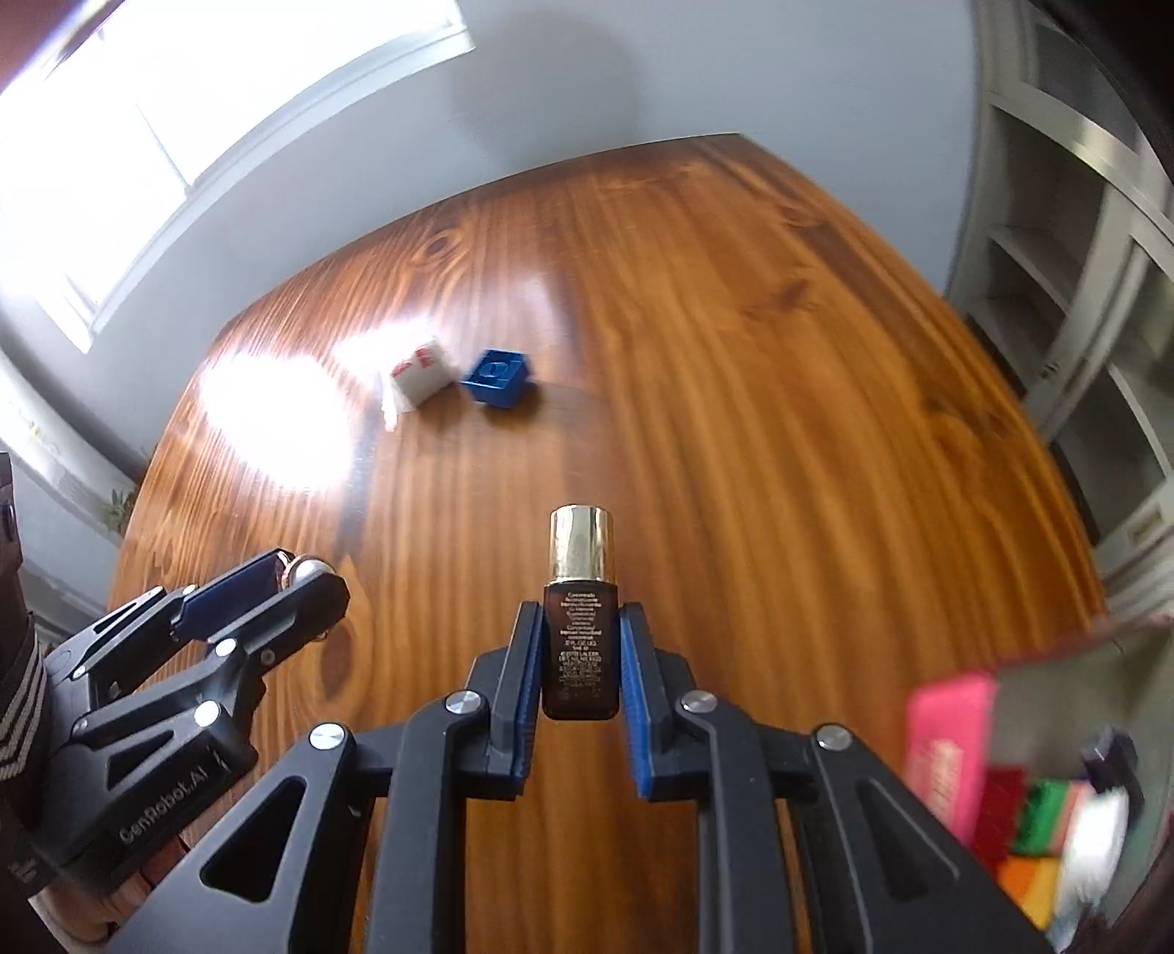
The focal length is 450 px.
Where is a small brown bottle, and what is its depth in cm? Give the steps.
Pixel: (580, 604)
Endpoints: (544, 612), (617, 612)
Size in the image = 617 − 544 = 73 px
Actual size ≈ 1.9 cm
Distance from the camera = focal length × actual size / size in the image = 450 × 1.9 / 73 = 11.7 cm
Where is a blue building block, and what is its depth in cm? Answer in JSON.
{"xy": [499, 379], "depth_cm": 27.1}
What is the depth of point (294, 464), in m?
0.325
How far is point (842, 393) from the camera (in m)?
0.227
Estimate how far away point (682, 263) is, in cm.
31.9
